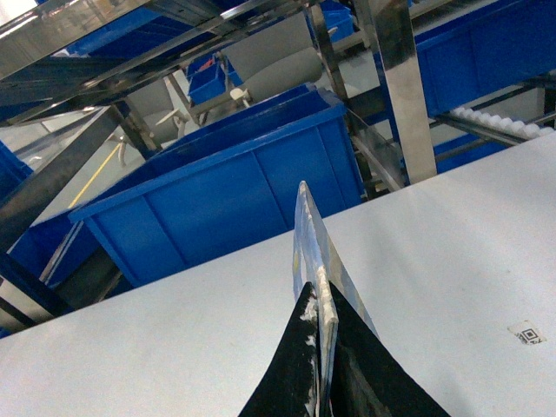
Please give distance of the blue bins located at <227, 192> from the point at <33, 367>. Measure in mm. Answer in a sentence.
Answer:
Measured in 3D, the distance from the blue bins located at <227, 192> to the point at <33, 367> is 371 mm.
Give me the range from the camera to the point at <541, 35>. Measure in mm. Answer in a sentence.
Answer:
In camera coordinates, the point at <541, 35> has a depth of 764 mm.
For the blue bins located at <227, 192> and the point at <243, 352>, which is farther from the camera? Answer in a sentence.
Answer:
Between the blue bins located at <227, 192> and the point at <243, 352>, the object deeper in the scene is the blue bins located at <227, 192>.
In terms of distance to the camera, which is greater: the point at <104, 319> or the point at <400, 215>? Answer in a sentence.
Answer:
Of the two, the point at <104, 319> and the point at <400, 215>, the farther is the point at <104, 319>.
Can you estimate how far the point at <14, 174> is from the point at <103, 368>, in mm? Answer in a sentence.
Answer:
The real-world distance between the point at <103, 368> and the point at <14, 174> is approximately 538 mm.
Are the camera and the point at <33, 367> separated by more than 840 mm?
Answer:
no
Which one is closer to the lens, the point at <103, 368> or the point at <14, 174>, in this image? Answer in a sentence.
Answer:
Checking the point at <103, 368> against the point at <14, 174>, the one with less depth is the point at <103, 368>.
